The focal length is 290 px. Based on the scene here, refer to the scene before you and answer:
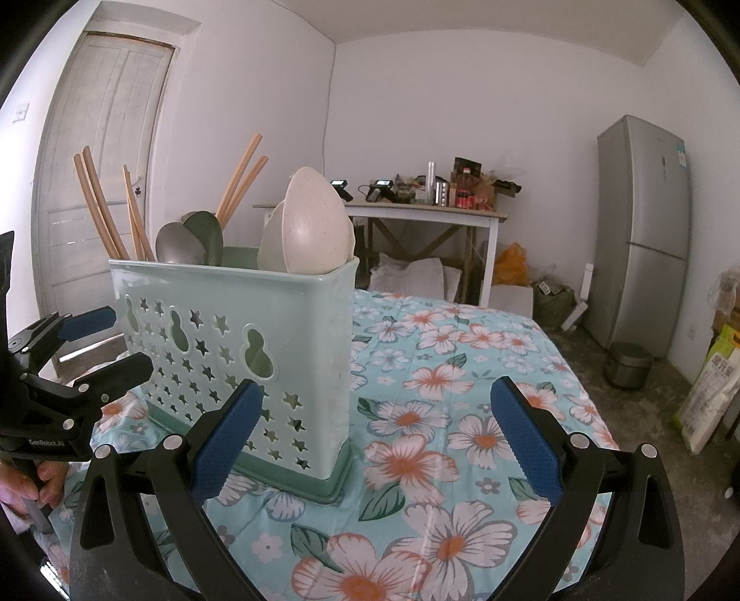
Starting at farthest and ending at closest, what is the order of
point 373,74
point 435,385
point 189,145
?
point 373,74, point 189,145, point 435,385

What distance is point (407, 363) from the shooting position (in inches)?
12.76

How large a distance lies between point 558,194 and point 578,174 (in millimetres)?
265

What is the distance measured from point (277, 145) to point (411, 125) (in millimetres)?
1110

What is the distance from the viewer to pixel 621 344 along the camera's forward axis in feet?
3.660

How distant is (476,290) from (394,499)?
1683 mm

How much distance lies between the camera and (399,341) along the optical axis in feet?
1.237

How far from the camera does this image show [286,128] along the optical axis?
1.907 metres

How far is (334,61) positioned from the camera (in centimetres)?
210.8

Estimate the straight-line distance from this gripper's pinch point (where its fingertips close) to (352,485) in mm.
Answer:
91

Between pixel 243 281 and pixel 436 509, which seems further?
pixel 436 509

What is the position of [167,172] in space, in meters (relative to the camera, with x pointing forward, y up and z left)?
(1.132, 0.731, 1.176)

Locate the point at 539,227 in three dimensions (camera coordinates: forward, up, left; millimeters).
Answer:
(1859, 579, -1219)

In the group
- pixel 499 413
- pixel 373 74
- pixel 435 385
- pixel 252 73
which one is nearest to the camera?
pixel 499 413

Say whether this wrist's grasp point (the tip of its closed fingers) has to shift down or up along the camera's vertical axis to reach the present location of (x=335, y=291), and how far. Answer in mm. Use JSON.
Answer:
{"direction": "up", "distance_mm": 42}

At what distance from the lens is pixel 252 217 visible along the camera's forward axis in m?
1.854

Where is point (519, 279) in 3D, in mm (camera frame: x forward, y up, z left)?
(1766, 161, -954)

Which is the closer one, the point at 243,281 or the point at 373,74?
the point at 243,281

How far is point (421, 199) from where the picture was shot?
4.536ft

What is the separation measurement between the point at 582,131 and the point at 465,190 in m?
1.411

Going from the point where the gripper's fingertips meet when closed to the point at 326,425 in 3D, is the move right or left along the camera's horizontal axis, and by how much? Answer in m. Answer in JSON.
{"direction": "left", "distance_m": 0.027}

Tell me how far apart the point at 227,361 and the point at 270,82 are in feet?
7.844

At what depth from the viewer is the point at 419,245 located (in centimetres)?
206.7

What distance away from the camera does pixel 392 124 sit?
2.099 m

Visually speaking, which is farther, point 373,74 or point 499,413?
point 373,74

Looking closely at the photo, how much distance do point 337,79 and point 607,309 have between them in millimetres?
3063

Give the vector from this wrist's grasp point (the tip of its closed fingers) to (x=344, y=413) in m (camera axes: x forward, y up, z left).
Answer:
(0.033, -0.029, 0.022)
